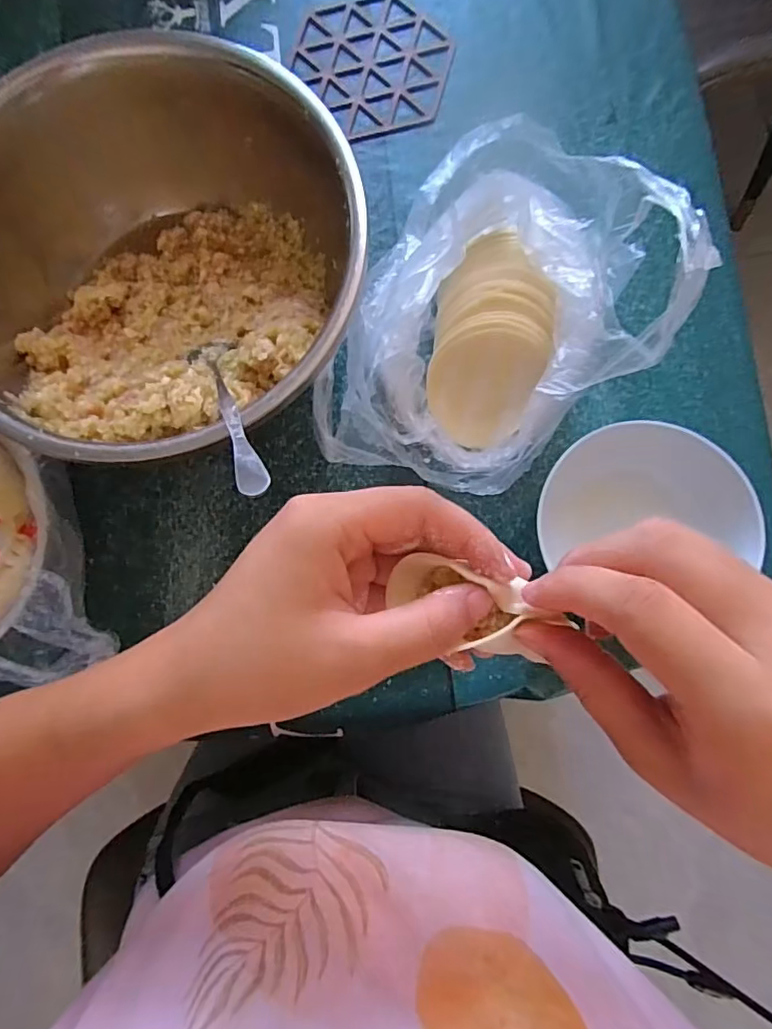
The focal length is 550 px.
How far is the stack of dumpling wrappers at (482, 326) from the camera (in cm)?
37.3
